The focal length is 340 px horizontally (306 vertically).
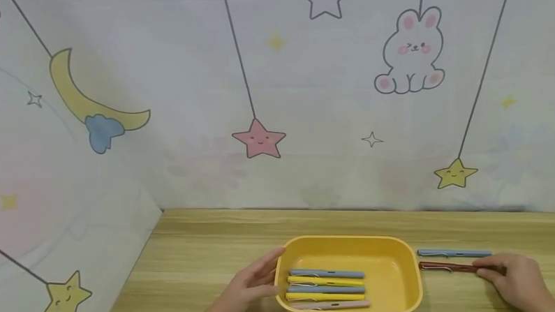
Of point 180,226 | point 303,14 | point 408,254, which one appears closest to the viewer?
point 303,14

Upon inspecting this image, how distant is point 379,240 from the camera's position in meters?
0.625

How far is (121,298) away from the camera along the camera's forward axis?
2.094 feet

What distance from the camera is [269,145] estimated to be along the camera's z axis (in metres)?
0.692

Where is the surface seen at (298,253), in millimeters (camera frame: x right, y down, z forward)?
(41, 207, 638)

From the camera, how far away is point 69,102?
1.997ft

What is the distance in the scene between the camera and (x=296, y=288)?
595 mm

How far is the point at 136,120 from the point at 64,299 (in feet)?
1.152

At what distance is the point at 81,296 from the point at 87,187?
7.76 inches

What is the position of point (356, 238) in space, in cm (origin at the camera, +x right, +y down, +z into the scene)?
(15.1, 17.6, 63.3)

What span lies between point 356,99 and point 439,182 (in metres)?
0.291

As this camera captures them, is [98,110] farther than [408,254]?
Yes

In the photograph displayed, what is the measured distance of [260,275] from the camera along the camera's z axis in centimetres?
59.2

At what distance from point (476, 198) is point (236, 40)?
599mm

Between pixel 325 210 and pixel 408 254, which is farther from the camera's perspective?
pixel 325 210

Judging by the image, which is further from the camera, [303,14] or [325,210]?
[325,210]

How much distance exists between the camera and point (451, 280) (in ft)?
1.902

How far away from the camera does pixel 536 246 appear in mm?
619

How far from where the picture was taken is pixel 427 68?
53.6 cm

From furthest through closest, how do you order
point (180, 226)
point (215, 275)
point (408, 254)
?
point (180, 226), point (215, 275), point (408, 254)

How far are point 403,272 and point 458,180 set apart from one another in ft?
0.850

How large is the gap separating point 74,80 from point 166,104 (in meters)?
0.148

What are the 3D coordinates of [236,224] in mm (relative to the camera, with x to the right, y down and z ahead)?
(-89, 171, 761)
